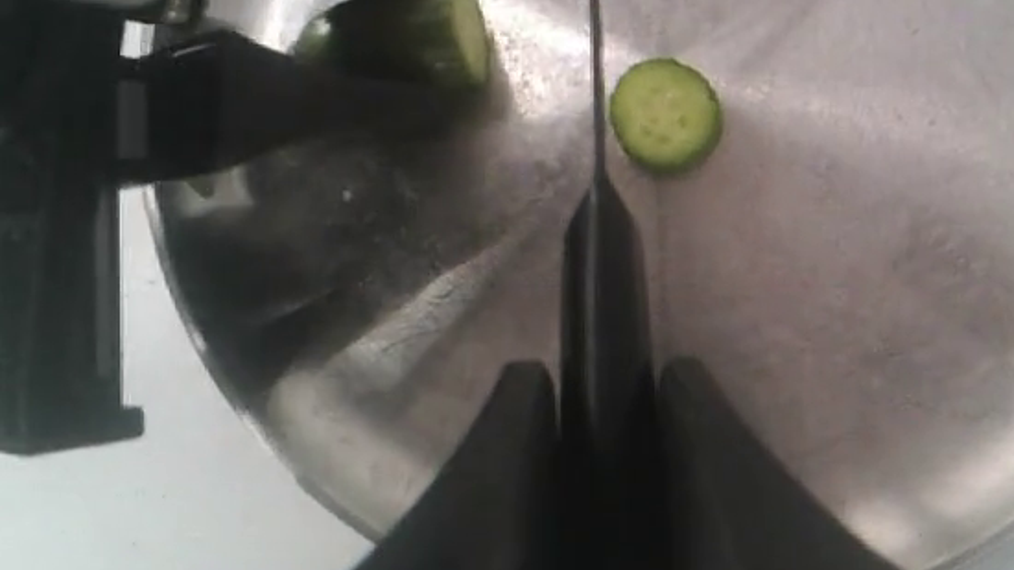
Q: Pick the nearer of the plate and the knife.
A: the knife
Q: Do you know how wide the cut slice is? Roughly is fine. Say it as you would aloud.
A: three centimetres
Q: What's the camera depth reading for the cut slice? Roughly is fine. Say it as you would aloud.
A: twenty-three centimetres
